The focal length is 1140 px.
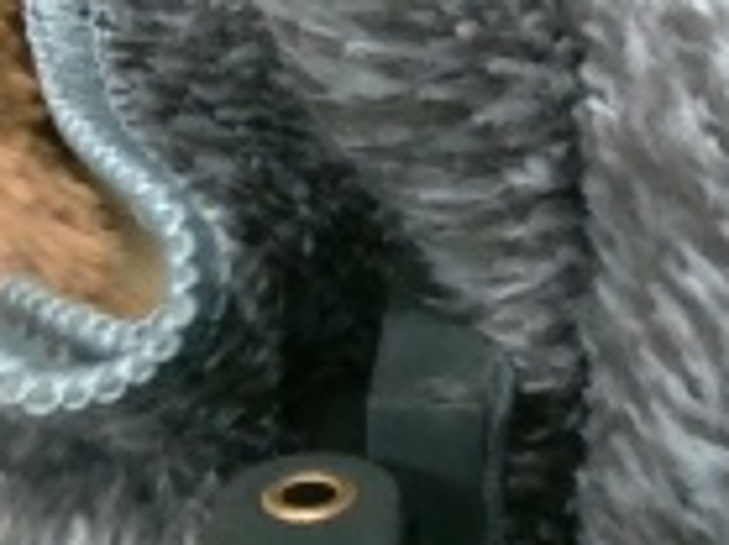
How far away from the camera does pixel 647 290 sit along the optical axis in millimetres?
71

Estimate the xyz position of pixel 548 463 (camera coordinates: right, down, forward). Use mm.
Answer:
(14, 14, 83)

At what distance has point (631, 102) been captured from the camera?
71mm

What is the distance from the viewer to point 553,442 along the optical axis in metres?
0.083

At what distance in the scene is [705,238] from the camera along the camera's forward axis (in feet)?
0.227

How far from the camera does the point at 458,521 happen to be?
76 mm

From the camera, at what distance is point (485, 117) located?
0.249 feet

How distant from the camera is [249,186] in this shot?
92 millimetres

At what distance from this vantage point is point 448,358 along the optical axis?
0.080m

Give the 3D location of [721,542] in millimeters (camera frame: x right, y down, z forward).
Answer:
(22, 17, 69)

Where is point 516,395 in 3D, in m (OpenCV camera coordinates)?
(0.011, 0.009, 0.083)

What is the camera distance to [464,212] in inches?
3.10
